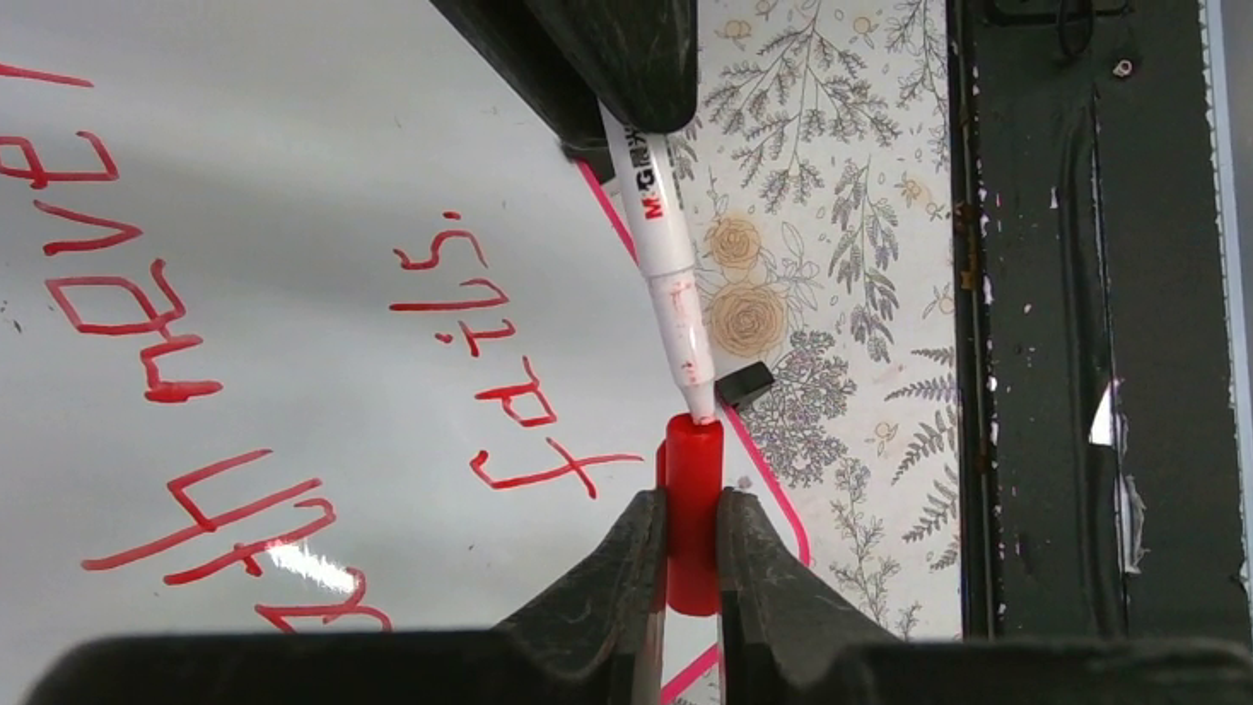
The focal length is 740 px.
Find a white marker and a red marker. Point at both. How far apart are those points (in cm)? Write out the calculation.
White marker: at (656, 221), depth ≈ 12.3 cm
Red marker: at (690, 453), depth ≈ 13.6 cm
Gap in the image plane ≈ 4.0 cm
Depth gap = 13.6 - 12.3 = 1.3 cm
Straight-line distance = √(gap in the image plane² + depth gap²) = √(4.0² + 1.3²) = 4.2 cm
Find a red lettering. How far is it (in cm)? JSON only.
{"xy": [31, 171], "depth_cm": 22.1}
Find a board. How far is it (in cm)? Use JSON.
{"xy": [333, 396], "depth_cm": 24.7}
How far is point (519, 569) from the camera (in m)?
0.26
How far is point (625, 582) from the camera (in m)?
0.09
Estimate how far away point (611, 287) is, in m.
0.34
